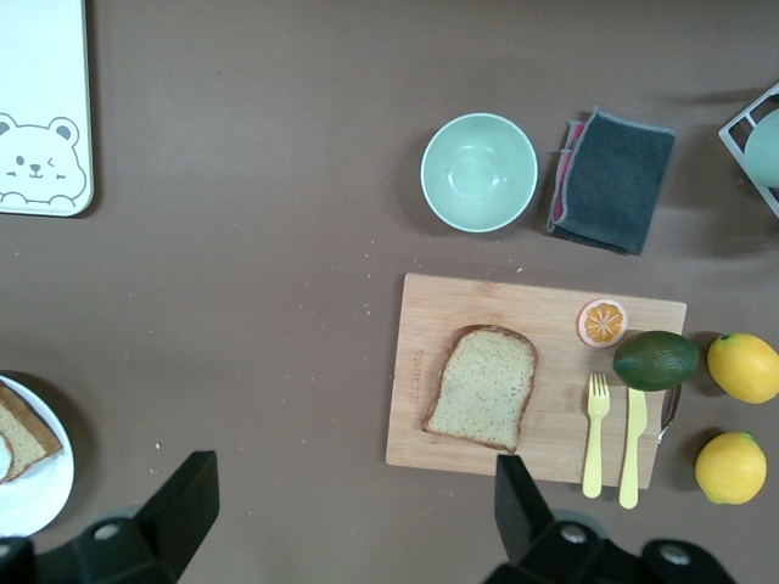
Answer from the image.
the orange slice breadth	5.7 centimetres
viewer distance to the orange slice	53.9 centimetres
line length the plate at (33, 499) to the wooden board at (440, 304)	57.0 centimetres
